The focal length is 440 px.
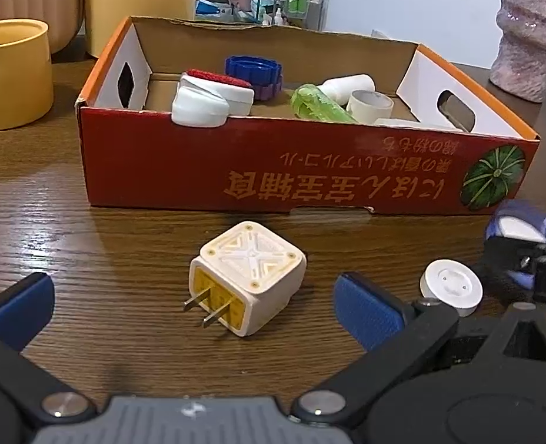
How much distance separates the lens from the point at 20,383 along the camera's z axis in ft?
0.200

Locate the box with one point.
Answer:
(292,176)

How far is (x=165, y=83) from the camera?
42.5 cm

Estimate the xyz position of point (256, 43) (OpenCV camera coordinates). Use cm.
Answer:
(-1.4, -18.2, 42.7)

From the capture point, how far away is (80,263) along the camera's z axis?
224mm

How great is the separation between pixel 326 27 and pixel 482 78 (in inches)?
56.37

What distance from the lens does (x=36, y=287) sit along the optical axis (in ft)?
0.379

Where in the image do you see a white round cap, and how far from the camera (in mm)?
(452, 288), 243 mm

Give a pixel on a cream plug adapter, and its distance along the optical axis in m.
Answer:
[247,285], 0.192 m

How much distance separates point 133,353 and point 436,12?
1.297 m

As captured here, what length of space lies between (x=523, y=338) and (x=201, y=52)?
410mm

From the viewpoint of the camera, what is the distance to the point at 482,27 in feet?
3.196

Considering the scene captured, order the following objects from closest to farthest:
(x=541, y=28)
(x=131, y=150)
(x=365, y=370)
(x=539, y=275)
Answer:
1. (x=365, y=370)
2. (x=539, y=275)
3. (x=131, y=150)
4. (x=541, y=28)

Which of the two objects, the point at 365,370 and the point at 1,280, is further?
the point at 1,280

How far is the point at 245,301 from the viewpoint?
18.9cm

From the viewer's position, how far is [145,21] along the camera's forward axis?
39.0cm

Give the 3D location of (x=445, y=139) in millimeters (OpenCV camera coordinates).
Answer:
(113, -50, 266)

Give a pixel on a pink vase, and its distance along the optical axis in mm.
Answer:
(536, 23), 533 mm

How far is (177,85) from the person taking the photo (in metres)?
0.426

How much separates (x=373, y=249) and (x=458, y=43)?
3.438 feet

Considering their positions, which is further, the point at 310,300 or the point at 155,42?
the point at 155,42
